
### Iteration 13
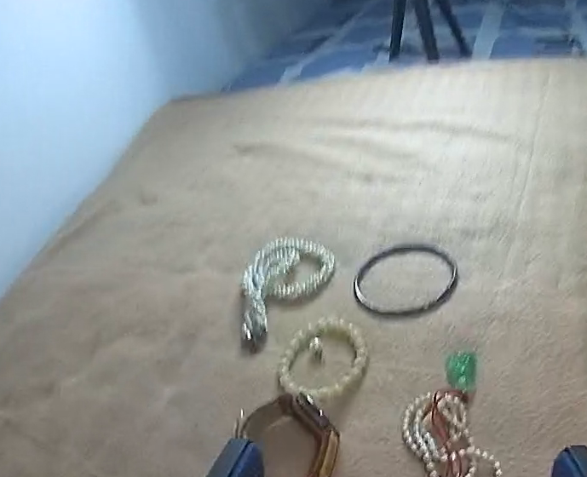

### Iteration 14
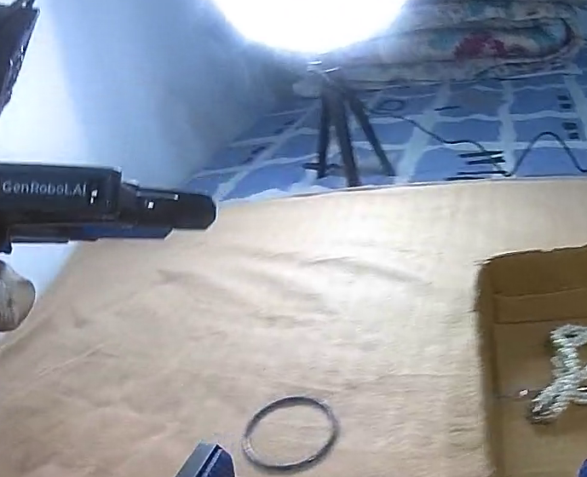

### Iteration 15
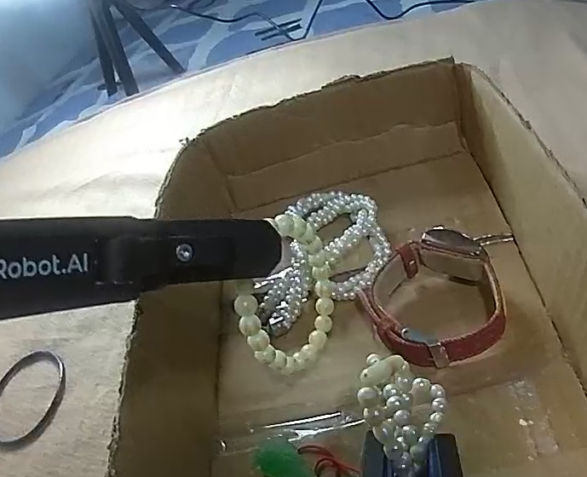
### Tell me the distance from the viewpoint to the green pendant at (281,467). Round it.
19 centimetres.

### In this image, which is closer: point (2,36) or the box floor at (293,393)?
The box floor at (293,393).

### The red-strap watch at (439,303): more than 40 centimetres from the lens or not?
No.

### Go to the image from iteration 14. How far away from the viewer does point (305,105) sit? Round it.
126 centimetres.

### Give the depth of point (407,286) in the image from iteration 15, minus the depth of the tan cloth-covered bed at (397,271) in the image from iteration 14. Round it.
-26 centimetres.

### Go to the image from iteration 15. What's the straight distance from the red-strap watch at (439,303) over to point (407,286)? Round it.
2 centimetres.

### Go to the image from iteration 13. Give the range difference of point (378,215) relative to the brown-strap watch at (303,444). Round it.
14 centimetres.

